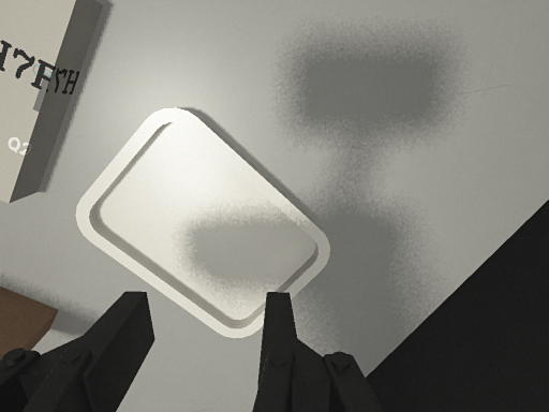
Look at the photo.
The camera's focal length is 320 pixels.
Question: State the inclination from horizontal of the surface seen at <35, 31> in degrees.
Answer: 0

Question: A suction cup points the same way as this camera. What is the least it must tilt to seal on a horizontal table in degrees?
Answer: 17

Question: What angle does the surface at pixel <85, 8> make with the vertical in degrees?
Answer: 0

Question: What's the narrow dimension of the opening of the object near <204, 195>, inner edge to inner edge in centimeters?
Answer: 7.7

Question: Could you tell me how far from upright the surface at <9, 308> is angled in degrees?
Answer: 0

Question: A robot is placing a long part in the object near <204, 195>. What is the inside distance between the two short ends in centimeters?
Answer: 11.3

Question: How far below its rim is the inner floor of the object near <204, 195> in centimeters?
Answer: 0.9

